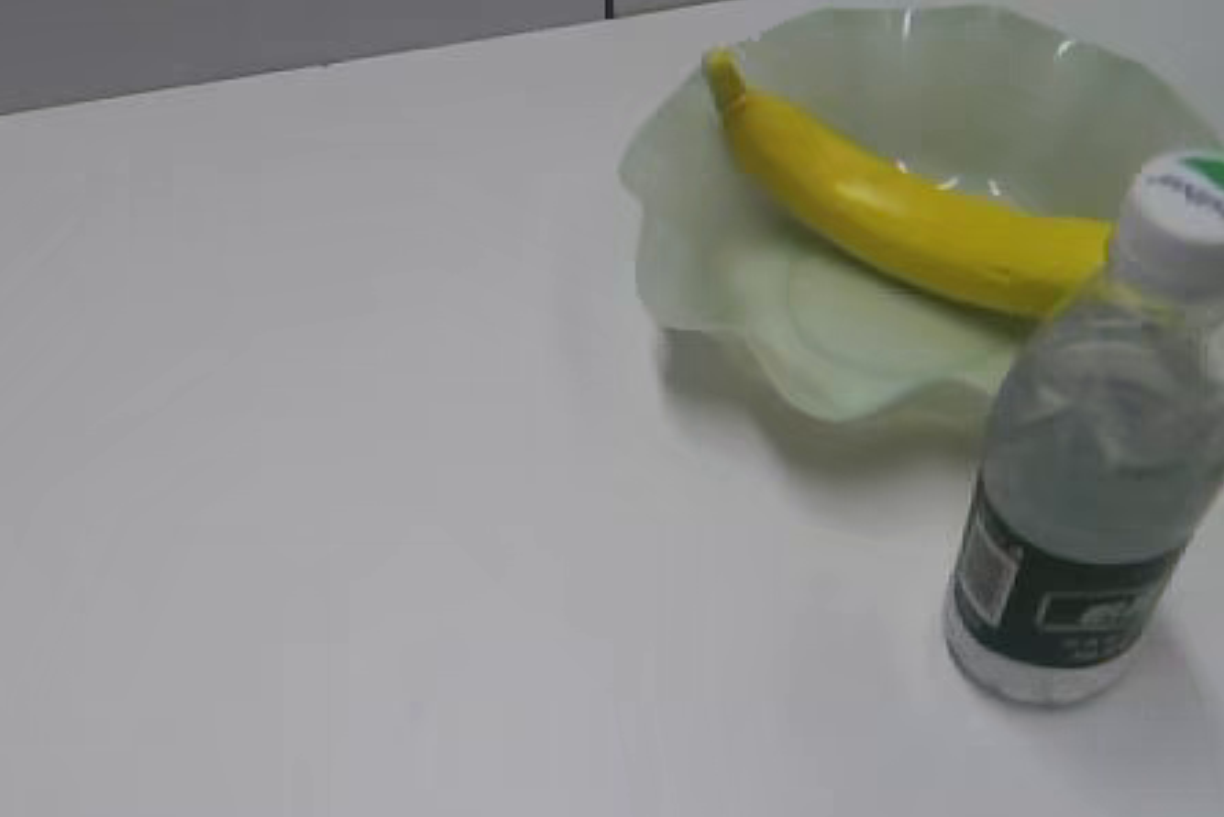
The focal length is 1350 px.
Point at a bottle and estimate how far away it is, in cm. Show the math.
Pixel: (1118, 416)
Edges: (1011, 372), (1220, 482)
Apparent span = √((1220 − 1011)² + (482 − 372)²) = 236 px
Actual span ≈ 5.7 cm
Distance = focal length × actual span ÷ apparent span = 1350 × 5.7 ÷ 236 = 32.6 cm
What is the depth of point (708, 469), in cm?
47.6
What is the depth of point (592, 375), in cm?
50.6
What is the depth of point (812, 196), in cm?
50.5
